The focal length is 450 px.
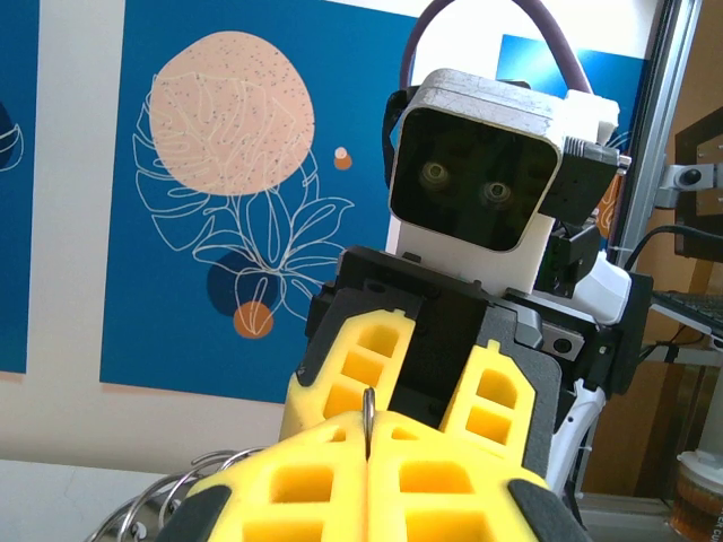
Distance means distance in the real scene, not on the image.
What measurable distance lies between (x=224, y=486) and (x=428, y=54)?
0.690 meters

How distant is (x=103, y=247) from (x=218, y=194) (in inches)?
7.60

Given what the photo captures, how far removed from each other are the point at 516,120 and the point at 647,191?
2.238 ft

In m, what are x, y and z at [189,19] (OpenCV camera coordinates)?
(-0.245, -0.355, 0.624)

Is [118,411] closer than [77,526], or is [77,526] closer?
[77,526]

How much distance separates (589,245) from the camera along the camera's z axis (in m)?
0.270

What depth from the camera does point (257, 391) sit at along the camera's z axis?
2.335ft

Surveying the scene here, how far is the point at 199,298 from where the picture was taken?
2.249 ft

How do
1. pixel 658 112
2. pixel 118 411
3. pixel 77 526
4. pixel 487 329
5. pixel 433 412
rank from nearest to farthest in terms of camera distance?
pixel 487 329 < pixel 433 412 < pixel 77 526 < pixel 658 112 < pixel 118 411

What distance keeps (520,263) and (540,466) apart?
3.04 inches

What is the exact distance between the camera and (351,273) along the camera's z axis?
15.9 centimetres

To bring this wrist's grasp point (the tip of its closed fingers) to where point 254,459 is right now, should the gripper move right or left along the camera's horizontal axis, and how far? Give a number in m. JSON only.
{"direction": "left", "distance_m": 0.019}

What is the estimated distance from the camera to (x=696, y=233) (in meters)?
0.505

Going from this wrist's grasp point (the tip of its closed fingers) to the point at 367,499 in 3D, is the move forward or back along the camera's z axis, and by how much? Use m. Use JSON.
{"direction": "back", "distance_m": 0.032}

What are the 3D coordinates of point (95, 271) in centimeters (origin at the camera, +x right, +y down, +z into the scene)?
(-40.6, 0.2, 67.1)

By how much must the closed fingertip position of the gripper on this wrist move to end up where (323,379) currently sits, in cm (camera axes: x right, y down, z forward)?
(-1.2, -0.5, 2.6)

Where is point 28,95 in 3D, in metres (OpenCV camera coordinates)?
(-0.475, -0.249, 0.627)

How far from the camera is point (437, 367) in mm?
160

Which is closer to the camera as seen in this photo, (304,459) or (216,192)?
(304,459)

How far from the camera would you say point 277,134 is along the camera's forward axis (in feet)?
2.148

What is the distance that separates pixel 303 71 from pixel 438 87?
57.5 centimetres

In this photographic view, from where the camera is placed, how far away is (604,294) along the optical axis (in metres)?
0.399

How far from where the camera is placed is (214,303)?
68.8 centimetres

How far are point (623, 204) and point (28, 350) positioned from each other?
951 mm

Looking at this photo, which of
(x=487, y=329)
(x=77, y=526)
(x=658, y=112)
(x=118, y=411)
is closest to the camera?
(x=487, y=329)

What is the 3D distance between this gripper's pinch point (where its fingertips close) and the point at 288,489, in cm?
2.5

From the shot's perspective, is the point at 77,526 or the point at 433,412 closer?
the point at 433,412
